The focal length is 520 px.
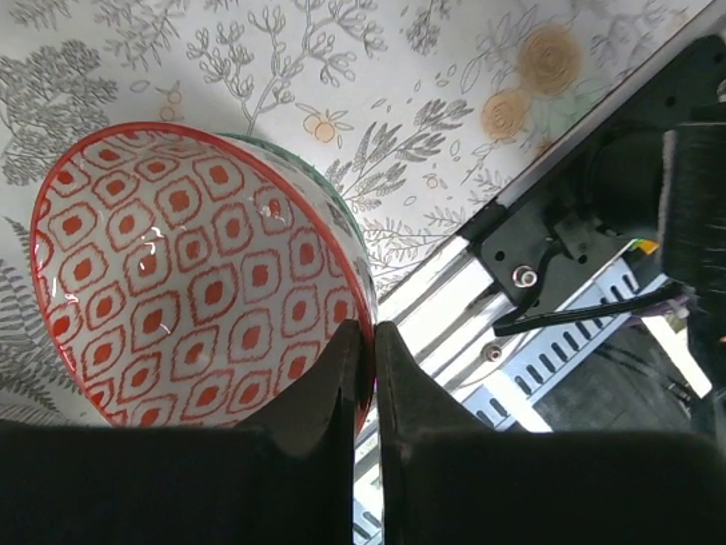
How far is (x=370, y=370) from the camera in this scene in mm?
133

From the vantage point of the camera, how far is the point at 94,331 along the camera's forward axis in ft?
0.59

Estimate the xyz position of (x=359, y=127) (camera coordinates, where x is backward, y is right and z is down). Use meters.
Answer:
(-0.281, -0.002, -0.079)

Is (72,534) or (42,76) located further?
(42,76)

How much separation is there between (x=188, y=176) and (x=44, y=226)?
46 mm

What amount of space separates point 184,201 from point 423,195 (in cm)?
15.6

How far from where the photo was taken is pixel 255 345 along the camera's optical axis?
0.607ft

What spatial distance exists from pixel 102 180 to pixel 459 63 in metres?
0.20

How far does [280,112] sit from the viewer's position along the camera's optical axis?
0.27m

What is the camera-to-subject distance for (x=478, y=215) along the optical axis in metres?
0.31

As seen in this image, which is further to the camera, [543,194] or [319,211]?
[543,194]

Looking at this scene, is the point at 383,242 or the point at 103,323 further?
the point at 383,242

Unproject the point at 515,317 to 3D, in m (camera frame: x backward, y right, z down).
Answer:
(-0.311, 0.093, 0.027)

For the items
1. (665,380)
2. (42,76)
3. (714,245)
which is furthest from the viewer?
(665,380)

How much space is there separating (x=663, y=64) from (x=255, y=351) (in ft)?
0.98

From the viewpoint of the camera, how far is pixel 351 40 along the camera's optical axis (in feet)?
0.88

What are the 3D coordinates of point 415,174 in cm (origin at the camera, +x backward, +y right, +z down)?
(-29.4, 3.0, -5.6)

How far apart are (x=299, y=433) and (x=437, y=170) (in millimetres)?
240

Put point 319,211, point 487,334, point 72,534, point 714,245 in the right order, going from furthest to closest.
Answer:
point 487,334, point 714,245, point 319,211, point 72,534

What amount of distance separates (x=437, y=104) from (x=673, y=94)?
0.15 meters

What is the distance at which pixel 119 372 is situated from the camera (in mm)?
181

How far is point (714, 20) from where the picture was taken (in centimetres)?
30.7

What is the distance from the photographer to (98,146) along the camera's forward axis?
149 millimetres
